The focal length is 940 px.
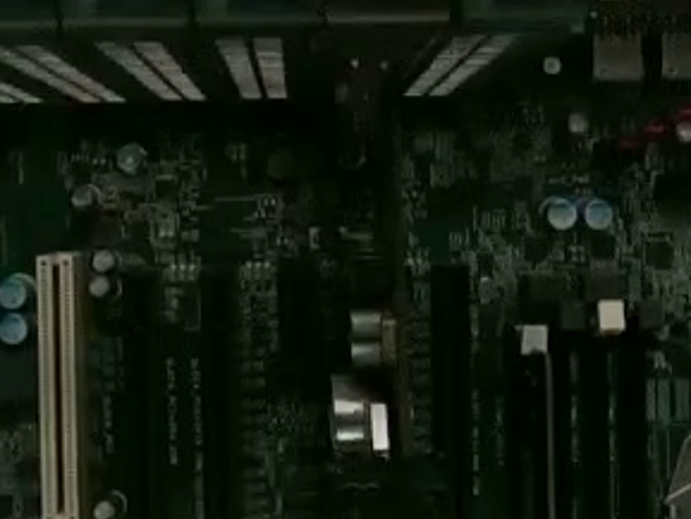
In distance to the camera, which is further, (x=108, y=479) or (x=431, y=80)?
(x=108, y=479)

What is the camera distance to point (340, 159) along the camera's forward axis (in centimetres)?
25.2

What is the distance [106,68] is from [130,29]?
0.127 feet

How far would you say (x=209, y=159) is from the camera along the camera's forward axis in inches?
9.90

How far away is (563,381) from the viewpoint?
25.5cm

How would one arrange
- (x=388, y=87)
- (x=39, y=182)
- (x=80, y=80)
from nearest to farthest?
(x=80, y=80)
(x=388, y=87)
(x=39, y=182)

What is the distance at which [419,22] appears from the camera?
145 mm

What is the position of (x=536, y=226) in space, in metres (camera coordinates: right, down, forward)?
(0.052, -0.009, 0.256)

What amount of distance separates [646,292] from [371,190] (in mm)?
80

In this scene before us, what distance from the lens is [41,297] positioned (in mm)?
239

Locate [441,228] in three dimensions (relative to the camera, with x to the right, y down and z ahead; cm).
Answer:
(2.6, -0.9, 25.5)

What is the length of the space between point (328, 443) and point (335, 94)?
0.309 feet

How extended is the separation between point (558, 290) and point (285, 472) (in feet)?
0.287

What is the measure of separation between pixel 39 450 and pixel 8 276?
0.047 m

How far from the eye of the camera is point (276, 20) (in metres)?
0.144

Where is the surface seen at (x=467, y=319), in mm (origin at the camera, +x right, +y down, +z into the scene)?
(33, 16, 254)

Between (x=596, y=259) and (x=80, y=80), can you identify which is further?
(x=596, y=259)

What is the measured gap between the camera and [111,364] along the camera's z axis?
25.2 cm

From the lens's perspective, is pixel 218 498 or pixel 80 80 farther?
pixel 218 498

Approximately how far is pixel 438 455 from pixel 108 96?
127 mm

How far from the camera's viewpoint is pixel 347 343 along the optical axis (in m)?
0.252

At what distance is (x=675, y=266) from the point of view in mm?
258

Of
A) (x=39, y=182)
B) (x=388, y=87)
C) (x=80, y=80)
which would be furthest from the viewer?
(x=39, y=182)
